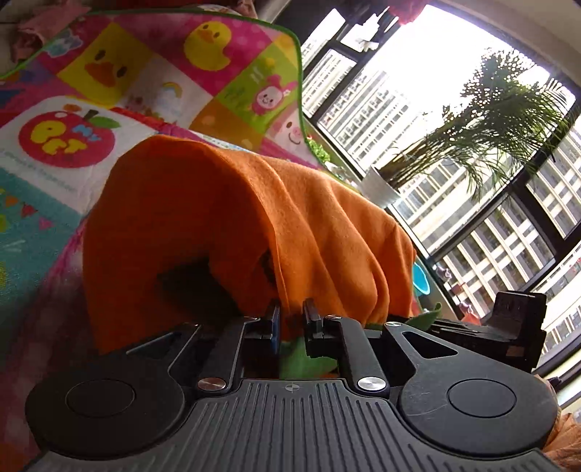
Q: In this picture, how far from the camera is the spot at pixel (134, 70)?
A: 1.5 feet.
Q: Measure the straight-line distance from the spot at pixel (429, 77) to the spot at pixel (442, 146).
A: I get 3.0 feet.
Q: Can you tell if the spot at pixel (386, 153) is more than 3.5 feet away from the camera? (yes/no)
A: Yes
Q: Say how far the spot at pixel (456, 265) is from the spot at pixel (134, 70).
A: ~7.5 feet
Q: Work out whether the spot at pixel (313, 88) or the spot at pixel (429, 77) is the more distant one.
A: The spot at pixel (313, 88), it's more distant.
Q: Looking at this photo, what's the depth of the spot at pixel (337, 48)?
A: About 8.9 feet from the camera.
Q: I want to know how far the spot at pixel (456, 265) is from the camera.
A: Roughly 6.2 feet from the viewpoint.
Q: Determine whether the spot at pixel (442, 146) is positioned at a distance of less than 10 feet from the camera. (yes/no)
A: Yes
